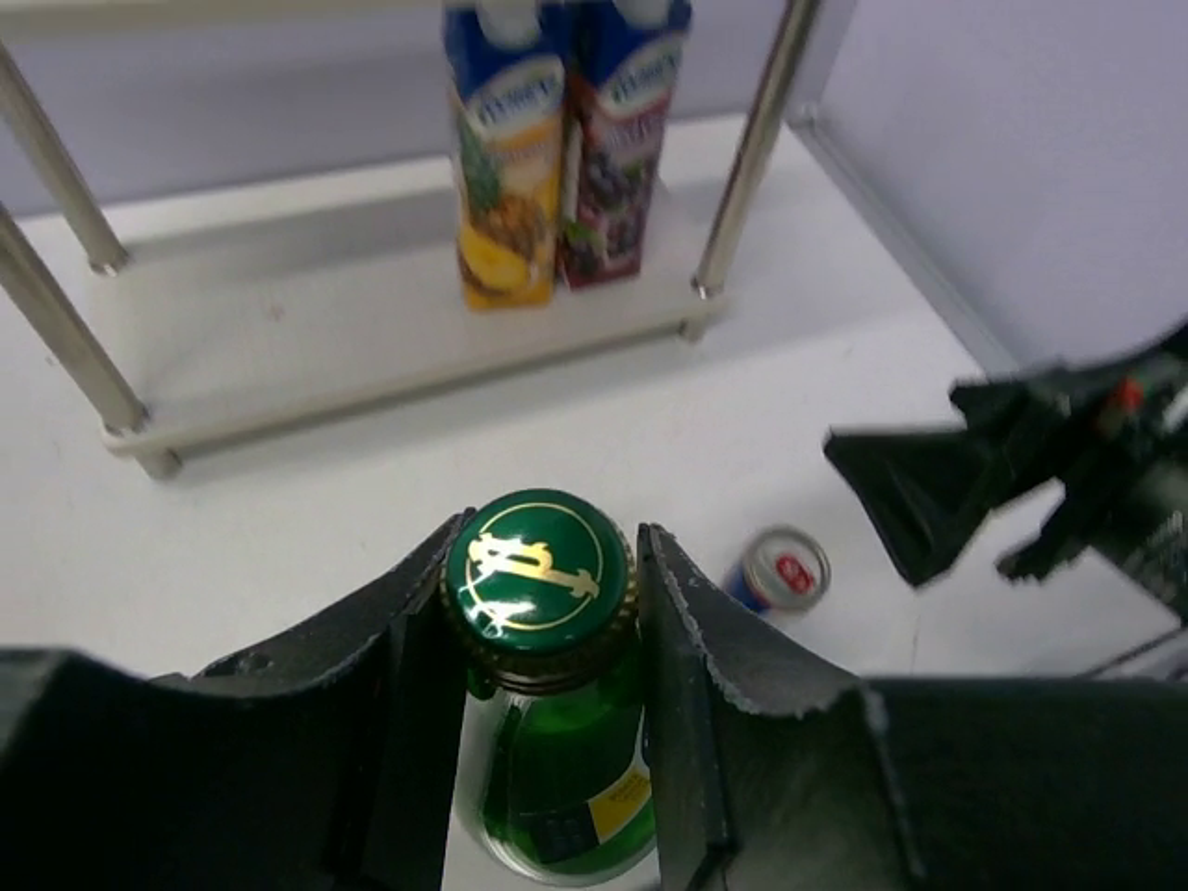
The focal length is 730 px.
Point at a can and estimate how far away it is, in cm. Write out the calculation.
Pixel: (782, 570)
Edges: (745, 549), (819, 599)
Apparent span = sqrt((819 - 745)^2 + (599 - 549)^2) = 89 px
Real span: about 5.1 cm
Depth = focal length * real span / apparent span = 730 * 5.1 / 89 = 41.8 cm
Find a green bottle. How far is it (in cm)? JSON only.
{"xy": [539, 580], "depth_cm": 11.3}
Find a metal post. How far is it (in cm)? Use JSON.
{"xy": [765, 119], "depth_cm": 49.2}
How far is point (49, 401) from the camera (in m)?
0.571
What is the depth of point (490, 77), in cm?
41.9
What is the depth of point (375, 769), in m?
0.074
